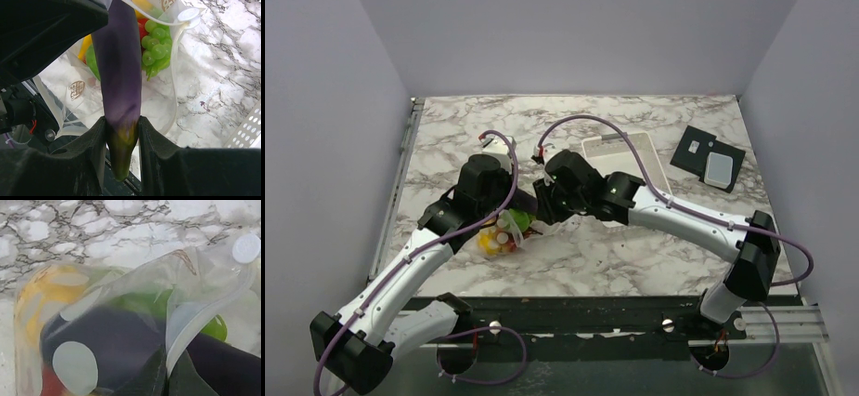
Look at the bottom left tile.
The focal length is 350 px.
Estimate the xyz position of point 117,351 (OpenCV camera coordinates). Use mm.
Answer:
(-7, 29, 196)

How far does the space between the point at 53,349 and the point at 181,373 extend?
0.130 meters

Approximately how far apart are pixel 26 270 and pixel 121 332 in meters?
0.199

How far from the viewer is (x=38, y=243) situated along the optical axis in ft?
1.215

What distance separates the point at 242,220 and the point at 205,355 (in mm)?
246

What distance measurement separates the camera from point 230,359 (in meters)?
0.165

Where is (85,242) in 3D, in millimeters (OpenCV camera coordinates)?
(-45, -56, 369)

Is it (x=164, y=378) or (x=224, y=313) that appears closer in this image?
(x=164, y=378)

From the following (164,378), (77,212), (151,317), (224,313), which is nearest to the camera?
(164,378)

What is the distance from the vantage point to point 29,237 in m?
0.371

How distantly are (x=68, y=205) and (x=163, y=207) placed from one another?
9.8cm

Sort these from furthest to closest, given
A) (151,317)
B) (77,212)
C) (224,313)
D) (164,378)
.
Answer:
(77,212) → (224,313) → (151,317) → (164,378)

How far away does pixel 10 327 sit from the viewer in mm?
356

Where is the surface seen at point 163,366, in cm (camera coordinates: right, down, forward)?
(1.1, 2.3, 11.4)

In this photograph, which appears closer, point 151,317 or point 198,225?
point 151,317

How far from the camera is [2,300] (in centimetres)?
36.1

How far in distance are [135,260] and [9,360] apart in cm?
15.5

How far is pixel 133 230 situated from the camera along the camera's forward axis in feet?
1.213

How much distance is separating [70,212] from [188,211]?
0.403 feet

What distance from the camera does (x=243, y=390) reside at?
0.154 meters

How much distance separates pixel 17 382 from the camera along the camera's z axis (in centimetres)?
34.1

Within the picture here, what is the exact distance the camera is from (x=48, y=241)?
14.58 inches
